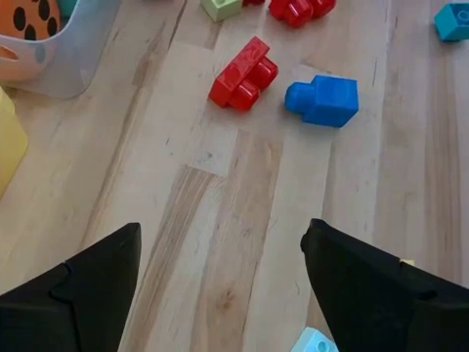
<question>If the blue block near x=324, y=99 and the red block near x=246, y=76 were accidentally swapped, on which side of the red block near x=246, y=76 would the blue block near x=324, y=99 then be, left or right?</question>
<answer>left</answer>
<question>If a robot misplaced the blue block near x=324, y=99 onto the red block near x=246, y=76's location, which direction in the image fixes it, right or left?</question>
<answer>right</answer>
